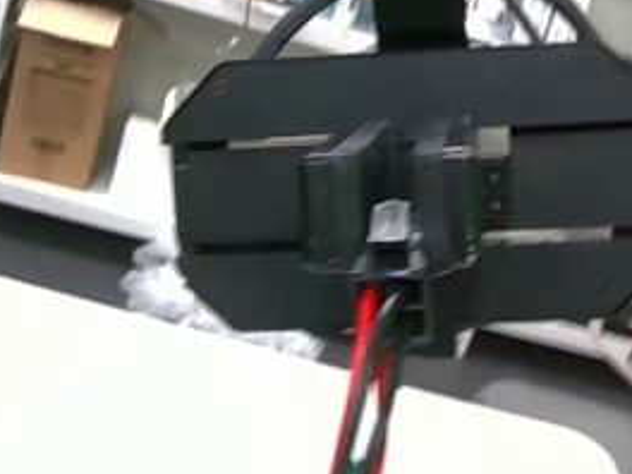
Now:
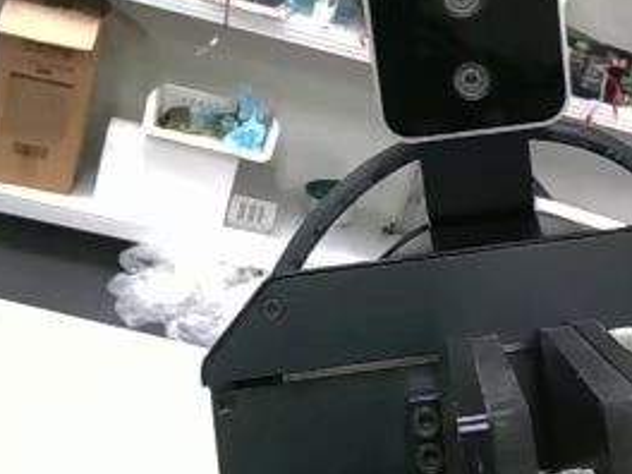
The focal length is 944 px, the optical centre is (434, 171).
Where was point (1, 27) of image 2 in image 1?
[23, 22]
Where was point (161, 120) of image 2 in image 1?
hidden
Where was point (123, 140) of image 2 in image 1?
[140, 137]
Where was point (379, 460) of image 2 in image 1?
moved
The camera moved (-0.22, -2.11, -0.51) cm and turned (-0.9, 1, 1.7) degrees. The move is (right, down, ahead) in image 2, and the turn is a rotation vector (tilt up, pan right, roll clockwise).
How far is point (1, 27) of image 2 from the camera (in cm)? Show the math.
Same point in image 1: (23, 22)
Lens distortion: small
With the camera's turn undone = (23, 22) rotated by (0.9, -1, -1.7) degrees = (-2, 18)
Disparity in y = 18 - 27 = -9 px, too small to triangulate
Depth by eye ≈ 221.7 cm
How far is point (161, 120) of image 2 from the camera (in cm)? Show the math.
Same point in image 1: hidden, so can't triangulate
Depth by eye ≈ 244.2 cm
